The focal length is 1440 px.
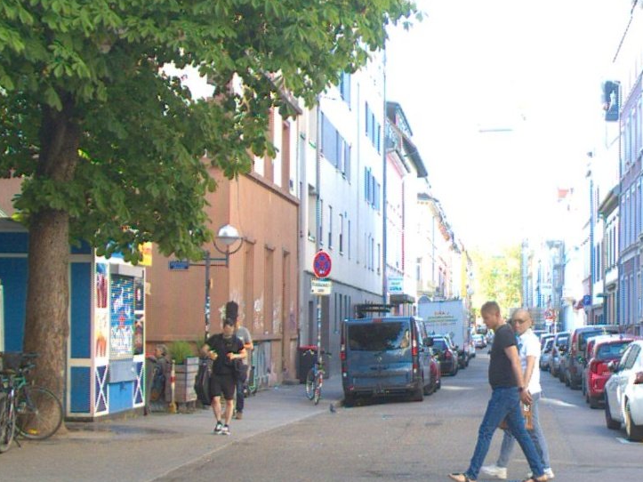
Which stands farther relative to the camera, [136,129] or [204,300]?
[204,300]

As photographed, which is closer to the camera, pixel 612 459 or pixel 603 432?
pixel 612 459

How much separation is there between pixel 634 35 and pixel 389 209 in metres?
20.1

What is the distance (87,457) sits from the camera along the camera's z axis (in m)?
17.6

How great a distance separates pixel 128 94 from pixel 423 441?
607 centimetres

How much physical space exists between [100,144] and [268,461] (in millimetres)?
6192

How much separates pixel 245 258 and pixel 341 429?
12.0 metres

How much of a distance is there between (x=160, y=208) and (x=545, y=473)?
370 inches

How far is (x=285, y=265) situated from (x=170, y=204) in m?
19.6

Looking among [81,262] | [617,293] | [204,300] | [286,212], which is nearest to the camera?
[81,262]

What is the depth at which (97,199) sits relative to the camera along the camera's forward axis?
792 inches

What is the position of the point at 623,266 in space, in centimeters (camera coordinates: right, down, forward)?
(1456, 111, 6849)

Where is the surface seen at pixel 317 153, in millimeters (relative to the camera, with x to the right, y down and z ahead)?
(-86, -2706, 47665)

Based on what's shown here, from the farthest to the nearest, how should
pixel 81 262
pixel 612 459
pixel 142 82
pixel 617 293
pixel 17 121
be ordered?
pixel 617 293 → pixel 81 262 → pixel 17 121 → pixel 142 82 → pixel 612 459

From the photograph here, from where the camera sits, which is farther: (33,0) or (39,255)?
(39,255)

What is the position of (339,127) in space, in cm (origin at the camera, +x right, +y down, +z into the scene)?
(68, -400, 5403)

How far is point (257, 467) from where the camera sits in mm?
16562

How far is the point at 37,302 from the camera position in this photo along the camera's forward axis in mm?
20790

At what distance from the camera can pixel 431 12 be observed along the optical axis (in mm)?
21980

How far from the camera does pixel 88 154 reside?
21.0 m

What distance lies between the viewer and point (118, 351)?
958 inches

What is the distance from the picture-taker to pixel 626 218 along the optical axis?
65805 mm

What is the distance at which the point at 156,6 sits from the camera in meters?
15.9
